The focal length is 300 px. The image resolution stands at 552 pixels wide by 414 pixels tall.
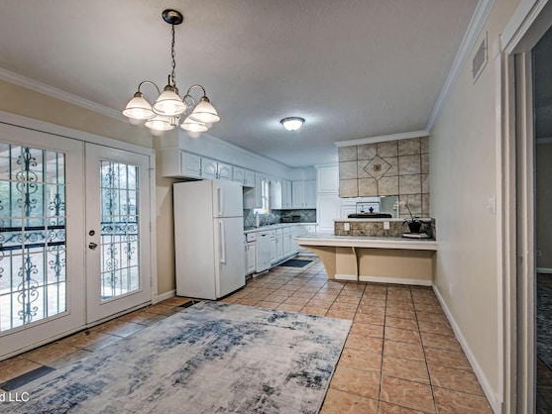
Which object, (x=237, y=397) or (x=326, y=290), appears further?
(x=326, y=290)

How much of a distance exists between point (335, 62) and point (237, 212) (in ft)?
8.80

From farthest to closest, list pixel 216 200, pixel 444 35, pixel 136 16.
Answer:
pixel 216 200
pixel 444 35
pixel 136 16

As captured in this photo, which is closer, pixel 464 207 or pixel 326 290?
pixel 464 207

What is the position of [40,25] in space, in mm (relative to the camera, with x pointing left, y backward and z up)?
(1546, -1866, 1191)

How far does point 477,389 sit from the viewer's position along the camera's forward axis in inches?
80.5

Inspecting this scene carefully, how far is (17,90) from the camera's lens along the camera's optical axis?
2.57 m

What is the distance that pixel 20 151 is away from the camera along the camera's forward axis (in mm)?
2611

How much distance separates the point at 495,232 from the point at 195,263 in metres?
3.52

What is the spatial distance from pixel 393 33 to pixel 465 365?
2.52 meters

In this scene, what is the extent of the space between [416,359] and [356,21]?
101 inches

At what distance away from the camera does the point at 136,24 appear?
6.25 feet

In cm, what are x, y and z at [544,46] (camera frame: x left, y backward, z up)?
(-206, -240, 124)

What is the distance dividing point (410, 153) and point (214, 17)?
13.3 ft

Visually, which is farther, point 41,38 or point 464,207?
point 464,207

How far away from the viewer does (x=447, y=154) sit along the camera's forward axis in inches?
128

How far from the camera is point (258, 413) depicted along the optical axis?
1.79m

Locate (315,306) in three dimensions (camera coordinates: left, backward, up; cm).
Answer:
(-49, -379, -126)

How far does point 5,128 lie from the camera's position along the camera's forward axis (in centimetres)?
248

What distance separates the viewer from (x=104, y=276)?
11.0ft

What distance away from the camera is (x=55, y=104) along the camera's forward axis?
288 centimetres

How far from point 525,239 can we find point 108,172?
3.78 metres

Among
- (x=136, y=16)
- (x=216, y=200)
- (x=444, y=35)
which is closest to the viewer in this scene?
(x=136, y=16)
